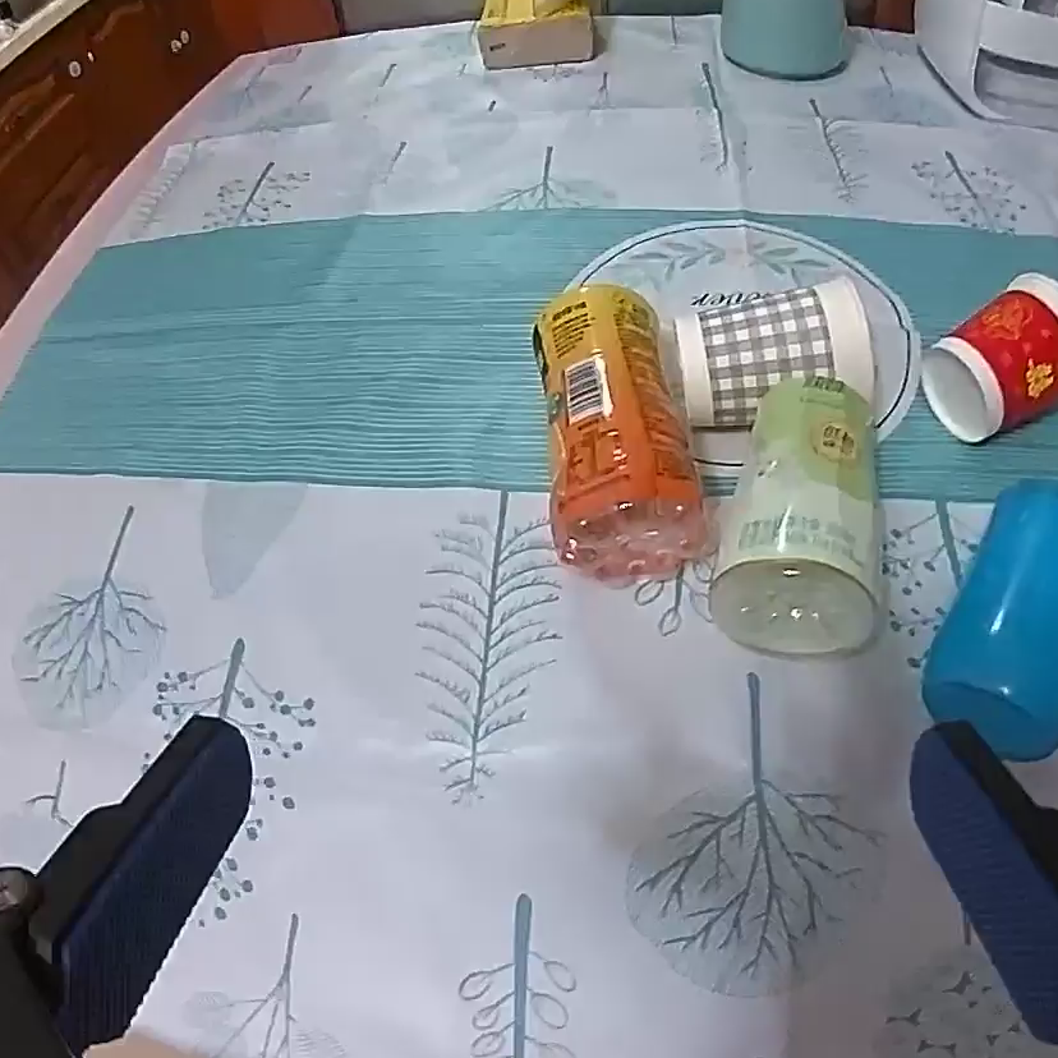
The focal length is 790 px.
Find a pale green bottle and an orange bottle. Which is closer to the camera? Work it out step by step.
Pale green bottle: at (803, 527), depth ≈ 27.7 cm
Orange bottle: at (617, 444), depth ≈ 30.9 cm
Compare the depths: 27.7 < 30.9
Closer: pale green bottle
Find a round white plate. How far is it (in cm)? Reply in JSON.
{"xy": [898, 316], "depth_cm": 43.7}
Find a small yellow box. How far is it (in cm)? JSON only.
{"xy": [534, 15], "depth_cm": 64.0}
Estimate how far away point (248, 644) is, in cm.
33.2
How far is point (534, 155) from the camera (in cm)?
56.2
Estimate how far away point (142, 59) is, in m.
1.633
